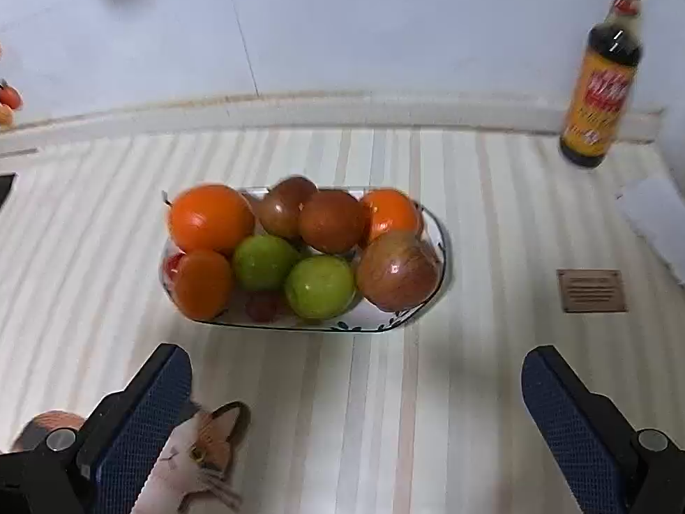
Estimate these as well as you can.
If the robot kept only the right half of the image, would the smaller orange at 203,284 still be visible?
no
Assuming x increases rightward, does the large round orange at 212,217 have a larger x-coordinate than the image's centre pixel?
no
